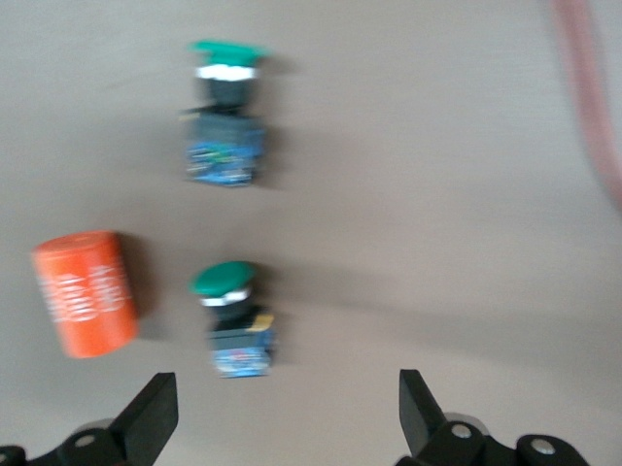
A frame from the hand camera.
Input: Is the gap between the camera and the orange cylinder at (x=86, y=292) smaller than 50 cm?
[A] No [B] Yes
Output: [B] Yes
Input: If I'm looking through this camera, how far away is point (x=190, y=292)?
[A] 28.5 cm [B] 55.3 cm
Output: [A] 28.5 cm
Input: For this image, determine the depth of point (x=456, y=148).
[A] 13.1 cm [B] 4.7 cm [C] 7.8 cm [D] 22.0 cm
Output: [D] 22.0 cm
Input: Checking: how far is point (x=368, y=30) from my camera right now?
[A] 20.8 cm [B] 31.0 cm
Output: [A] 20.8 cm
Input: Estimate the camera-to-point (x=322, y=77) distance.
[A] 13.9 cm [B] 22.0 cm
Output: [B] 22.0 cm
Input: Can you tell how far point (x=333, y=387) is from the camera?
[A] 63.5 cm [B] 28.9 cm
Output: [B] 28.9 cm
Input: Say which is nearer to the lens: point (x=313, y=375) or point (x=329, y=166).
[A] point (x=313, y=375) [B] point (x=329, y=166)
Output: [B] point (x=329, y=166)
